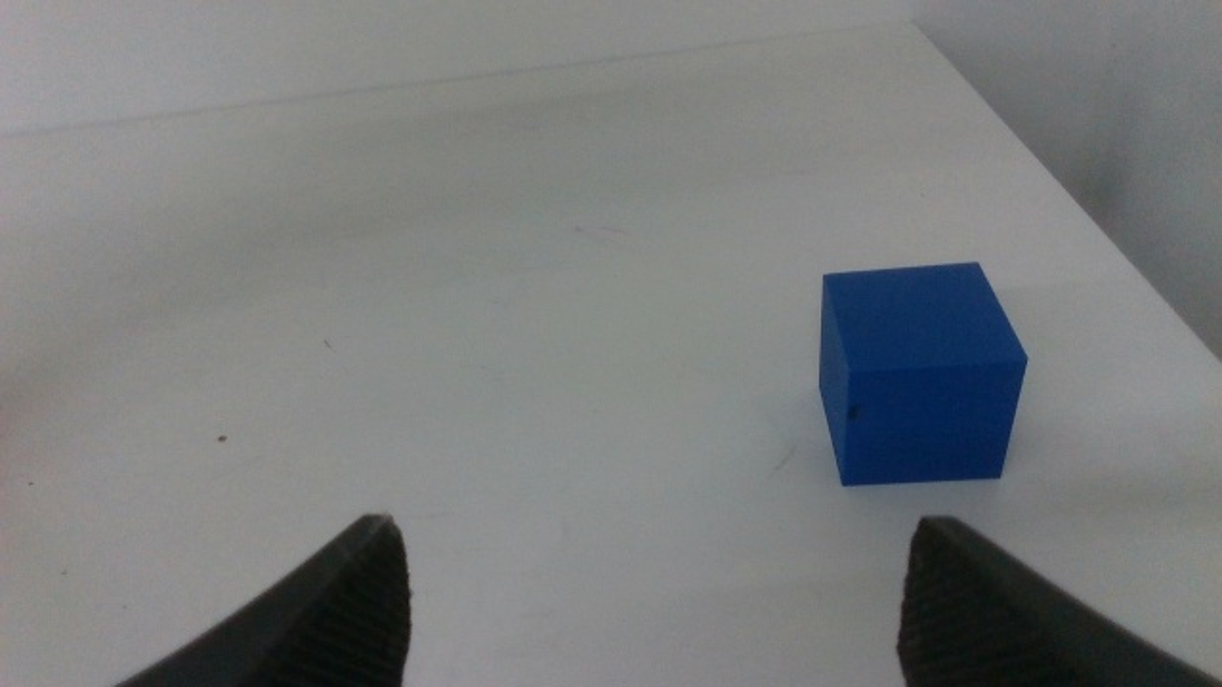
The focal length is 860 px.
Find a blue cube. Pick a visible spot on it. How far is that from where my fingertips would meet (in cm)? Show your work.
Where the fingertips would meet: pixel (659, 571), depth: about 11.9 cm
Blue cube: pixel (923, 373), depth: about 25.5 cm
Forward = object depth - fingertip depth = 25.5 - 11.9 = 13.6 cm
Right of the fingertips: about 8.5 cm
Down from the fingertips: about -2.2 cm
Straight-line distance = sqrt(forward^2 + right^2 + down^2) = sqrt(13.6^2 + 8.5^2 + (-2.2)^2) = 16.2 cm
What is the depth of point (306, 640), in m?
0.085
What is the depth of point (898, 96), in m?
0.512
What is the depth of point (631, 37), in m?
0.596
